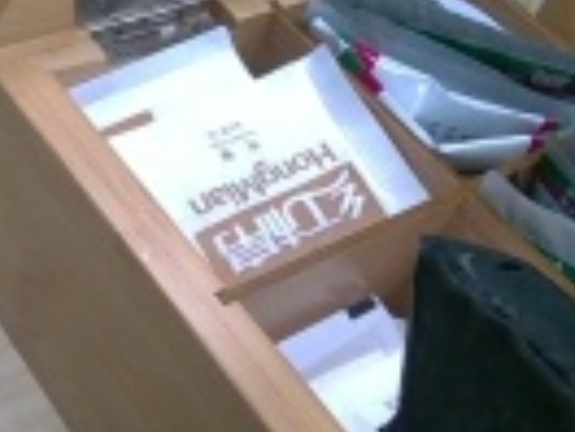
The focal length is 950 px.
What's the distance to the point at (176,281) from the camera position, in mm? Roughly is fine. About 176 mm.
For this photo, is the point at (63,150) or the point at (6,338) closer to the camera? The point at (63,150) is nearer.
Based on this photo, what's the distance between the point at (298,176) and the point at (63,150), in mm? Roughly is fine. Somewhere around 55 mm.
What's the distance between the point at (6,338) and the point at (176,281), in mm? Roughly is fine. ~86 mm
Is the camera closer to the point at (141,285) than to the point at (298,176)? yes
